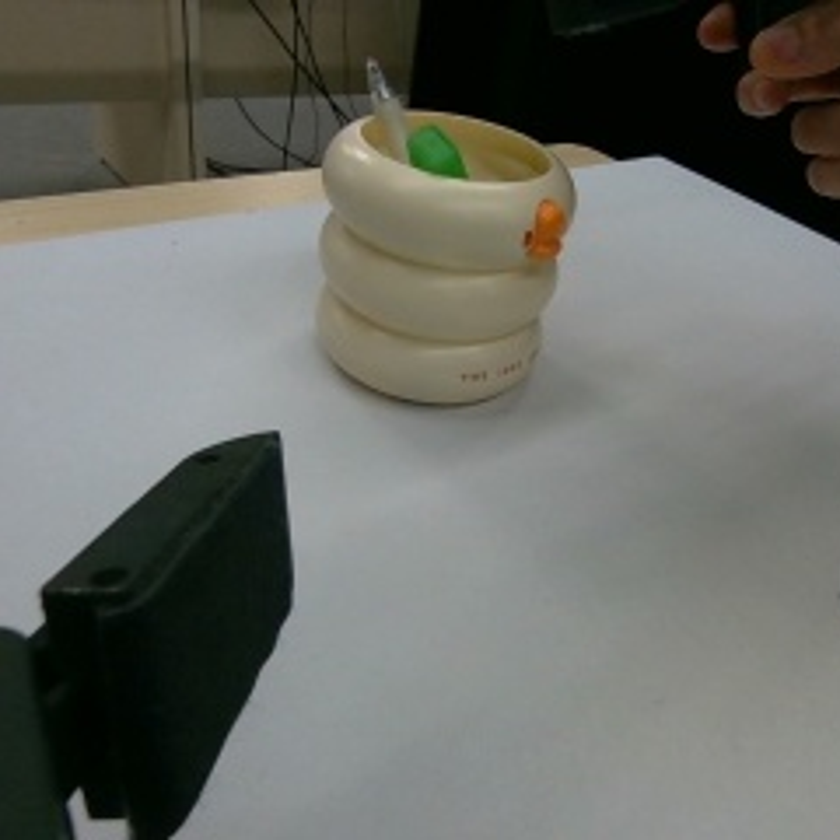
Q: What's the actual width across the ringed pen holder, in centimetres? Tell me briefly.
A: The estimated width of the ringed pen holder is 9 cm.
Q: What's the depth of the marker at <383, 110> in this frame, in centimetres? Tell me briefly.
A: The camera is separated from the marker at <383, 110> by 31 cm.
